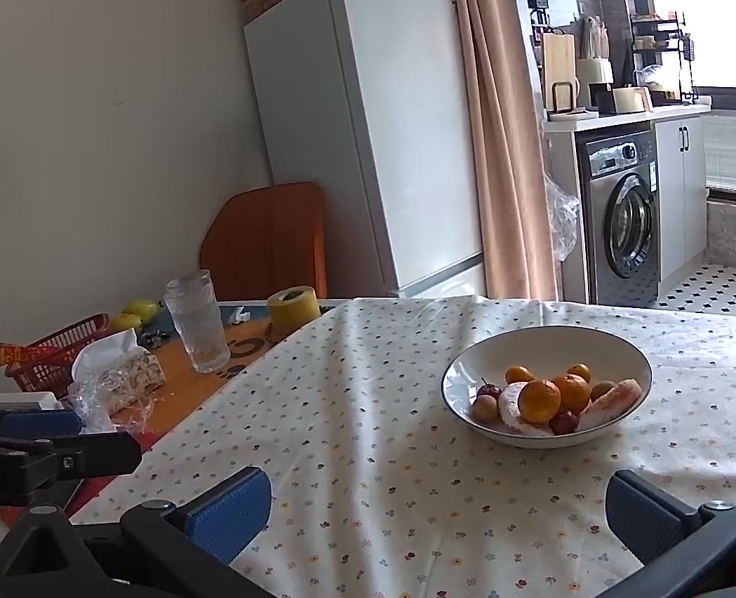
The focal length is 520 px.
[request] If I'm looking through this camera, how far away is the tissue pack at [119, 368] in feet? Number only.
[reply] 2.3
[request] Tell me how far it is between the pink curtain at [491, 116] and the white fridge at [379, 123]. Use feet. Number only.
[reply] 1.2
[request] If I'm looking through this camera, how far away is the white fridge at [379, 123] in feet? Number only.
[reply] 4.0
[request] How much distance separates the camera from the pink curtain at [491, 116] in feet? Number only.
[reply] 4.5
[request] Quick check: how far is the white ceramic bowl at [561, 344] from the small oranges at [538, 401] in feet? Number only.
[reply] 0.5
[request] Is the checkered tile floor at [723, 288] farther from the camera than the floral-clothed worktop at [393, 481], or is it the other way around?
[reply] checkered tile floor
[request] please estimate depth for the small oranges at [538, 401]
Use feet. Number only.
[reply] 1.4
